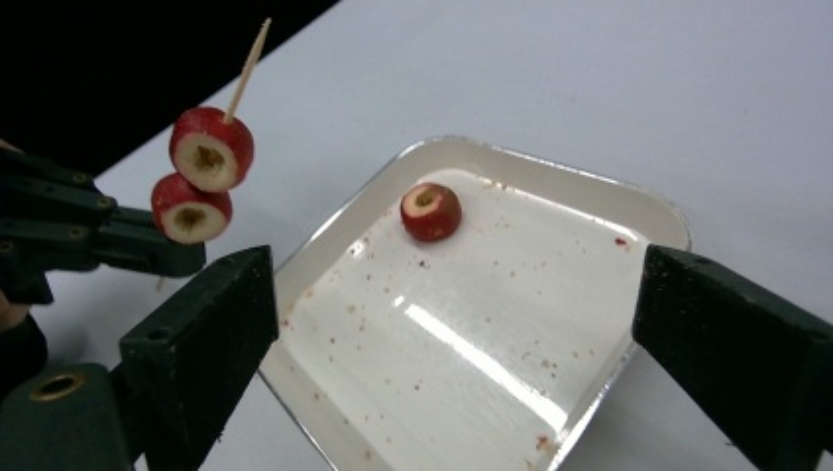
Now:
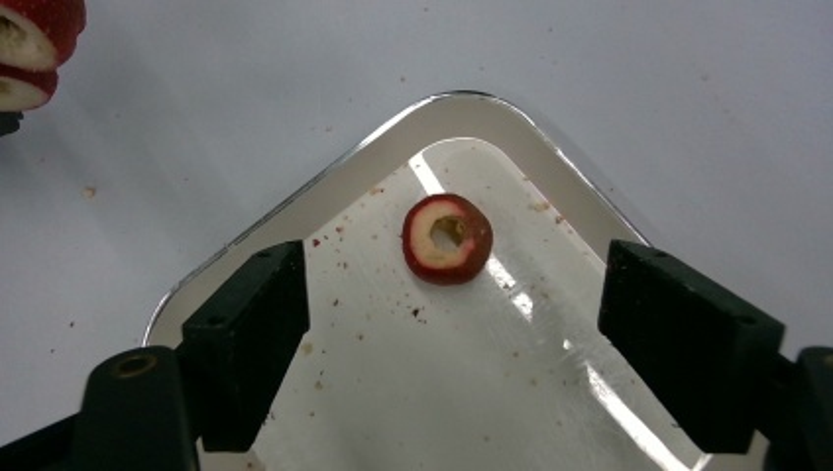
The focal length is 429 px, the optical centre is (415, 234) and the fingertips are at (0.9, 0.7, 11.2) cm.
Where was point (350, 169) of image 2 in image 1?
[366, 200]
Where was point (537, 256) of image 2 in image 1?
[494, 208]
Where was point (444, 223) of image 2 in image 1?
[423, 198]
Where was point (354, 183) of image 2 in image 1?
[371, 211]
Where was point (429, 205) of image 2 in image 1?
[413, 191]
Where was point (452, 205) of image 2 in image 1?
[426, 186]
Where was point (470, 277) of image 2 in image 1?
[452, 231]
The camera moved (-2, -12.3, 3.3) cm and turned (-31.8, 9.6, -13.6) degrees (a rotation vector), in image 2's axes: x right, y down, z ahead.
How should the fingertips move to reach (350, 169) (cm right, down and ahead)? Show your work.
In image 1: (366, 200)
Lens distortion: small
With the camera's turn undone = (366, 200) rotated by (31.8, -9.6, 13.6) degrees = (314, -113)
Parallax in y = -113 − 169 = -282 px
Pixels from centre = -113 − 234 = -347 px
Depth = (focal length × move down − pixels from centre × move ahead) ÷ parallax = (429 × (-12.3) − (-347) × 3.3) ÷ (-282) = (-5276.7 − (-1145.1)) ÷ (-282) = -4131.6 ÷ (-282) = 14.7 cm
Right of the camera = (x − centre x) × depth ÷ focal length = (350 − 415) × 14.7 ÷ 429 = -2.2 cm
Down from the camera = (y − centre y) × depth ÷ focal length = (169 − 234) × 14.7 ÷ 429 = -2.2 cm
Offset = (right, down, depth) − fingertips = (-2.2, -2.2, 14.7) − (0.9, 0.7, 11.2) = (-3.1, -2.9, 3.5) cm
Between the fingers? no
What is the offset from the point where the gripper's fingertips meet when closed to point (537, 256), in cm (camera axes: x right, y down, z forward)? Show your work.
In image 1: (494, 208)
Lens distortion: small
With the camera's turn undone = (494, 208) rotated by (31.8, -9.6, 13.6) degrees = (465, -47)
Parallax in y = -47 − 256 = -303 px
Pixels from centre = -47 − 234 = -281 px
Depth = (focal length × move down − pixels from centre × move ahead) ÷ parallax = (429 × (-12.3) − (-281) × 3.3) ÷ (-303) = (-5276.7 − (-927.3)) ÷ (-303) = -4349.4 ÷ (-303) = 14.4 cm
Right of the camera = (x − centre x) × depth ÷ focal length = (537 − 415) × 14.4 ÷ 429 = 4.1 cm
Down from the camera = (y − centre y) × depth ÷ focal length = (256 − 234) × 14.4 ÷ 429 = 0.7 cm
Offset = (right, down, depth) − fingertips = (4.1, 0.7, 14.4) − (0.9, 0.7, 11.2) = (3.2, 0.0, 3.2) cm
Between the fingers? no
